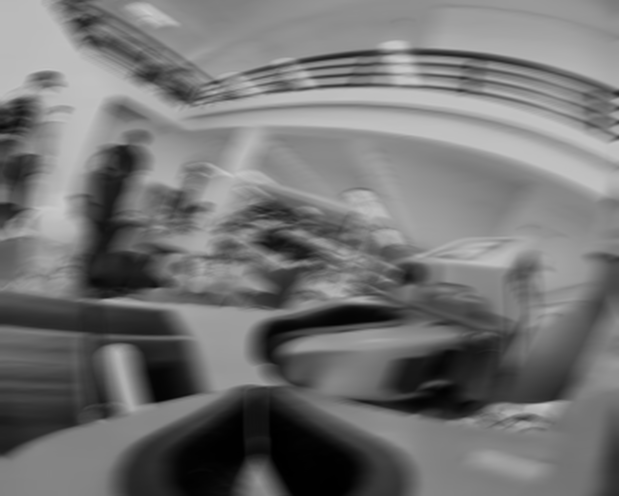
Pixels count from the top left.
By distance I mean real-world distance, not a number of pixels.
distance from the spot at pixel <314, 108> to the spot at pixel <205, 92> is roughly 3.34 metres
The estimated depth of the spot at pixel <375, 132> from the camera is 2.32 metres.
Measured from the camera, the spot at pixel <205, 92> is 4.47 metres away.
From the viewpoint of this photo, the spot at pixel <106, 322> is 0.17 metres away.
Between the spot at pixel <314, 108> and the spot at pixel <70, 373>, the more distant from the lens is the spot at pixel <314, 108>.
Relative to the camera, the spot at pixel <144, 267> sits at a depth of 1.21 metres.
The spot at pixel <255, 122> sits 3.25 metres from the camera.
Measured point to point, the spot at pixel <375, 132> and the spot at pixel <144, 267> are 2.36 metres apart.
